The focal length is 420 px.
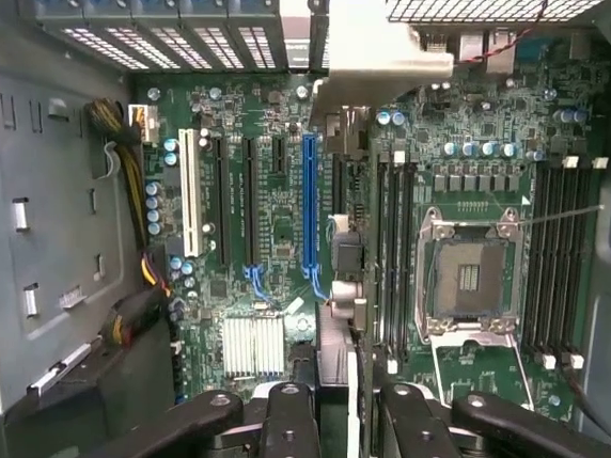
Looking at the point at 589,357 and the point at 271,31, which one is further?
the point at 589,357

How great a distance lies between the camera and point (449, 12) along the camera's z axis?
0.750 ft

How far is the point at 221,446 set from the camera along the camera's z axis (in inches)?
3.69

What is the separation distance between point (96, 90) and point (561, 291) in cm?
33.8

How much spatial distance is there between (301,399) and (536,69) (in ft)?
0.931

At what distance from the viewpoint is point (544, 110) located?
0.287 meters

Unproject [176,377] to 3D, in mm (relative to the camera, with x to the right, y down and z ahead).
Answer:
(-97, 112, 316)

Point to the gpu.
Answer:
(341, 242)

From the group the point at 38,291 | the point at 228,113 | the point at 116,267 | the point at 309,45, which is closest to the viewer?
the point at 38,291

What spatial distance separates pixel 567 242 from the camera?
29.7cm

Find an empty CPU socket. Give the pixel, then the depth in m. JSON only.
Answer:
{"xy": [472, 279], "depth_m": 0.304}

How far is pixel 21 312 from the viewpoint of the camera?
180 mm

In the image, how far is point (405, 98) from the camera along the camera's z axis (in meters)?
0.287

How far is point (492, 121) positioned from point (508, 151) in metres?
0.024

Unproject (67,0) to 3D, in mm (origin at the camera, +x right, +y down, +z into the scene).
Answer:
(-98, -94, 175)

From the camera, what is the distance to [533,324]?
1.009ft

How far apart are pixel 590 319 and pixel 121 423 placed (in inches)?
12.62

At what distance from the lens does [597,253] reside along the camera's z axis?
29.9 centimetres

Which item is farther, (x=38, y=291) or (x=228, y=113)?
(x=228, y=113)
